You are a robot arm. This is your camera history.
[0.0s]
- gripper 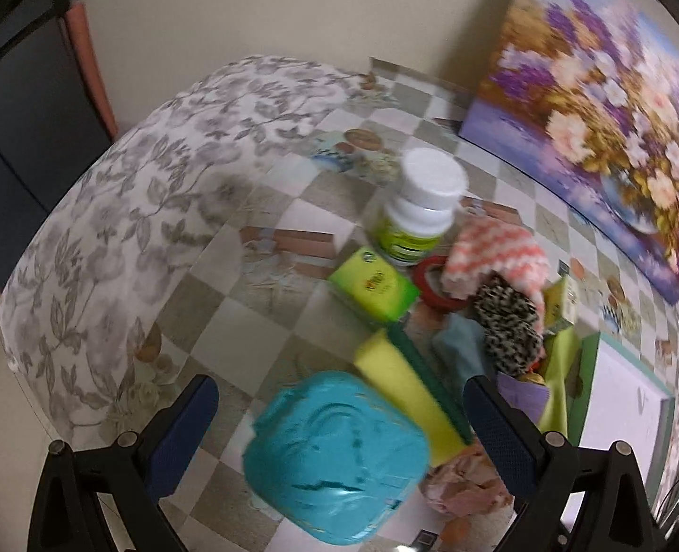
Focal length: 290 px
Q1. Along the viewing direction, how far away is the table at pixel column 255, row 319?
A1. Approximately 23.6 cm

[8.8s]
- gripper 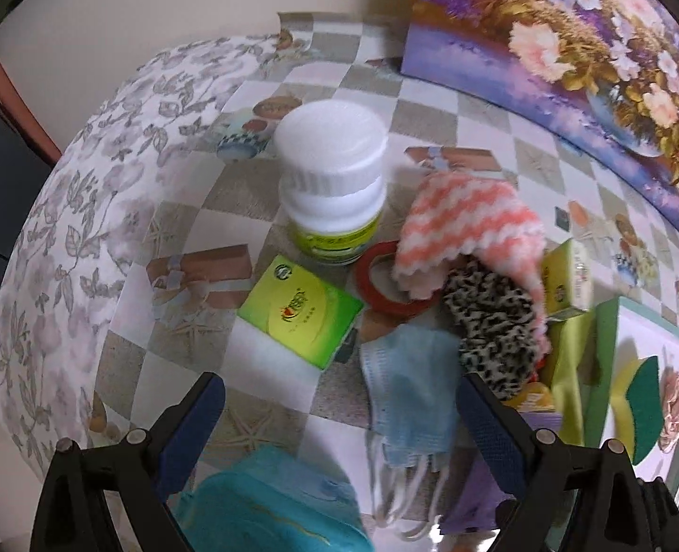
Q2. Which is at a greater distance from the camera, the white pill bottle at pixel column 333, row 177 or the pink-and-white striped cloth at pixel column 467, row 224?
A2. The pink-and-white striped cloth

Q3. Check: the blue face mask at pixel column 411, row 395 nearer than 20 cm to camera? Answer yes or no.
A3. Yes

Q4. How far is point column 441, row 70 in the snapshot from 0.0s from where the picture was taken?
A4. Approximately 40.0 cm

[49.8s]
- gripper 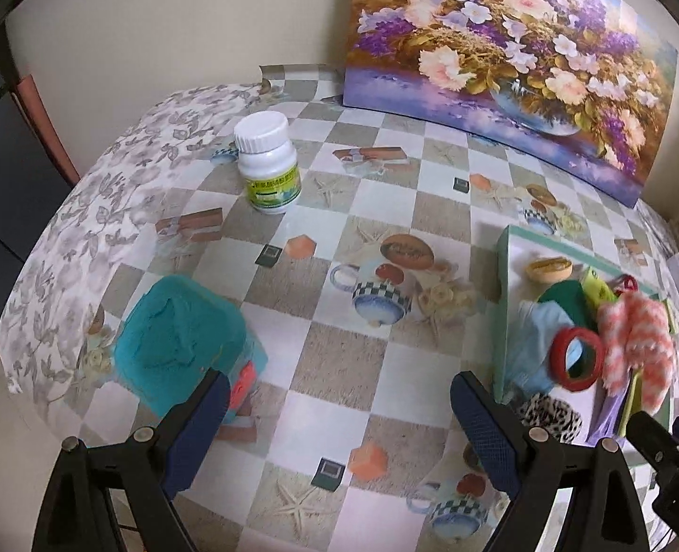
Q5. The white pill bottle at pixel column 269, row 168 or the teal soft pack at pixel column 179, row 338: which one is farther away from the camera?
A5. The white pill bottle

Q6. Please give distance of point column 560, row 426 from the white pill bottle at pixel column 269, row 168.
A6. Approximately 32.1 cm

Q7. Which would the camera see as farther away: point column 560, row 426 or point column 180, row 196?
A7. Point column 180, row 196

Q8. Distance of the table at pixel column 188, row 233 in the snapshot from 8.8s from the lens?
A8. Approximately 21.5 cm

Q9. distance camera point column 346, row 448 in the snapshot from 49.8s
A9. Approximately 19.3 cm

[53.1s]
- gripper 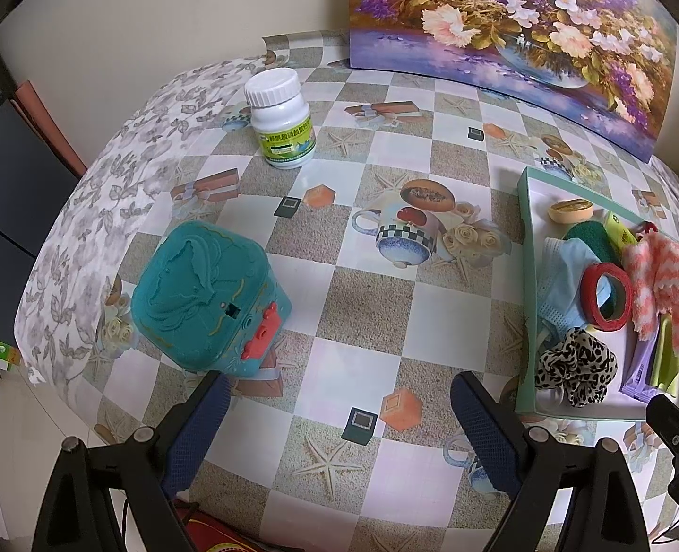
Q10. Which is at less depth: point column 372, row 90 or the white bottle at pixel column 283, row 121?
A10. The white bottle at pixel column 283, row 121

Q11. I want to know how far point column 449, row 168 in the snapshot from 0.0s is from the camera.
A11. Approximately 19.2 cm

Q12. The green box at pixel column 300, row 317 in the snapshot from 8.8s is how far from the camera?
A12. Approximately 16.8 cm

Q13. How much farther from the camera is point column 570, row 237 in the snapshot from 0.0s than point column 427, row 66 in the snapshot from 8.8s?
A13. 5.0 cm

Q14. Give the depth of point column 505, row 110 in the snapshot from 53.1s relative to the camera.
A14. Approximately 32.4 cm

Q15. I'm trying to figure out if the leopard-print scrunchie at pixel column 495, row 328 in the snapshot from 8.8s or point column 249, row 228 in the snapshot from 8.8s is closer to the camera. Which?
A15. The leopard-print scrunchie at pixel column 495, row 328 in the snapshot from 8.8s

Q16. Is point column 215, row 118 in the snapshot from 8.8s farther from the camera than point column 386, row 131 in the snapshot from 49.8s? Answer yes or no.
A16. No

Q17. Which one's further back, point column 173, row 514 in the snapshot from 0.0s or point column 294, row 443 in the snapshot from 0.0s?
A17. Point column 173, row 514 in the snapshot from 0.0s

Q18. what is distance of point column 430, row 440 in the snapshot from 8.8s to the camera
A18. Approximately 14.8 cm

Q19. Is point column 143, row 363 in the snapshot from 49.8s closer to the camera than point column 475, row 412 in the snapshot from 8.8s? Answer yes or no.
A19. No

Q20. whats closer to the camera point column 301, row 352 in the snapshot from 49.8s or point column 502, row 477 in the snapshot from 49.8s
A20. Point column 502, row 477 in the snapshot from 49.8s

